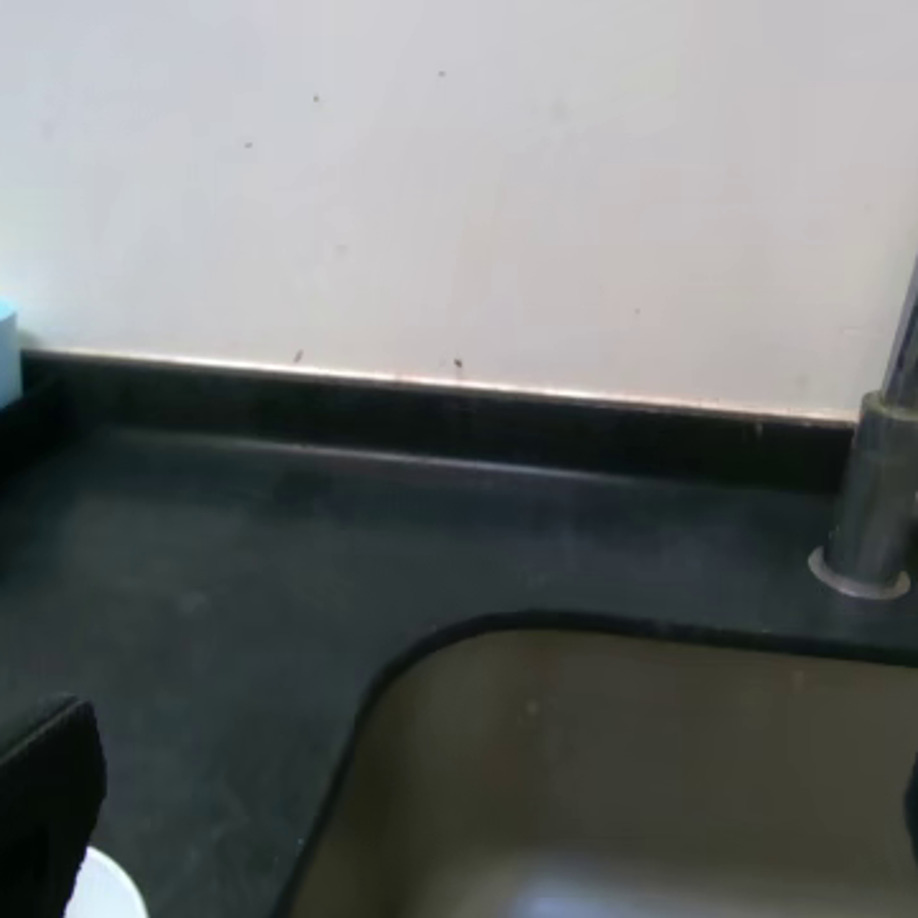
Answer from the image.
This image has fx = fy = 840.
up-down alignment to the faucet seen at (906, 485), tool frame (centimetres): 11 down
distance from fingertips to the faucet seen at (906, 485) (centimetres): 32
